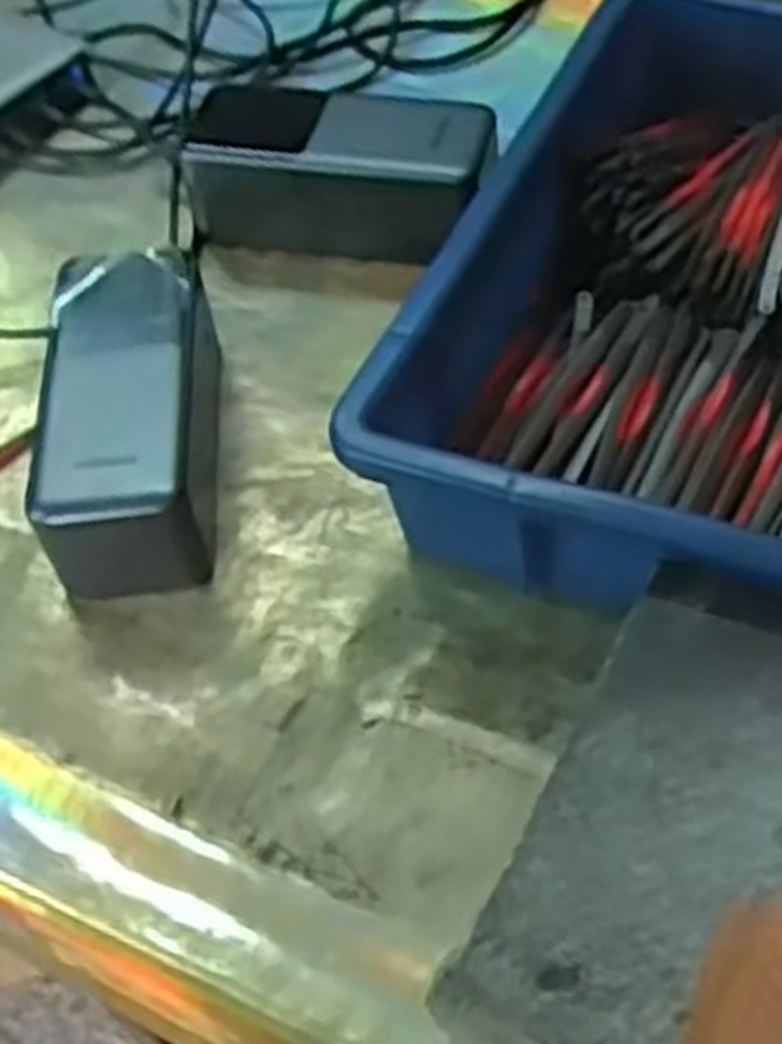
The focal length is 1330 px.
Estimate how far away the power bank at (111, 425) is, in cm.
49.7
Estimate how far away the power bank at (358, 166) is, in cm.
57.4
